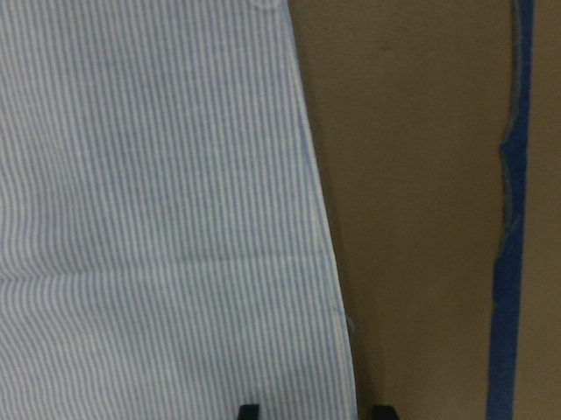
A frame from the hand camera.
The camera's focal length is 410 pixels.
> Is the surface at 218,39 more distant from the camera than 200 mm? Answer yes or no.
no
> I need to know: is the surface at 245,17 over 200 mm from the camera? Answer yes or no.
no
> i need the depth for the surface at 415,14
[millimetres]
133 mm from the camera.
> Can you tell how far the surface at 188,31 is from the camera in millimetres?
133 mm or so.
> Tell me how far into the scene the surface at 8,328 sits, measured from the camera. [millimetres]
Looks like 147 mm.
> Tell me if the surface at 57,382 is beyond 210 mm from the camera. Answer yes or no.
no
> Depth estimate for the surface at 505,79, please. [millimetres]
Somewhere near 135 mm.
